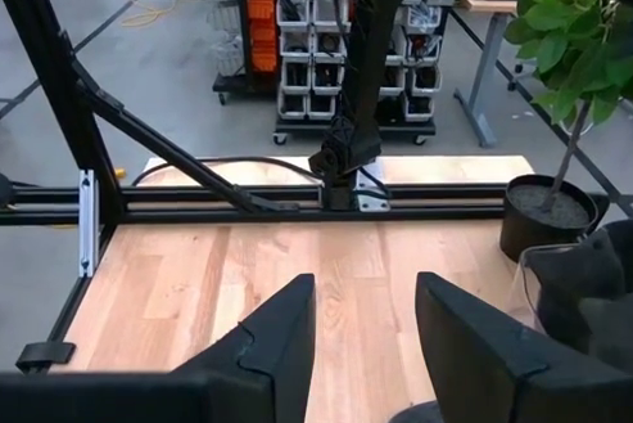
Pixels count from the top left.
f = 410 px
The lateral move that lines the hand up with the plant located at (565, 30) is 8.4 in to the right.
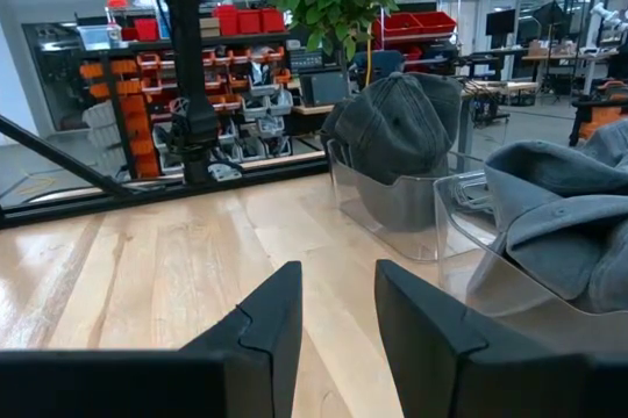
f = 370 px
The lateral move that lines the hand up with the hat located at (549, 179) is 6.8 in to the right.
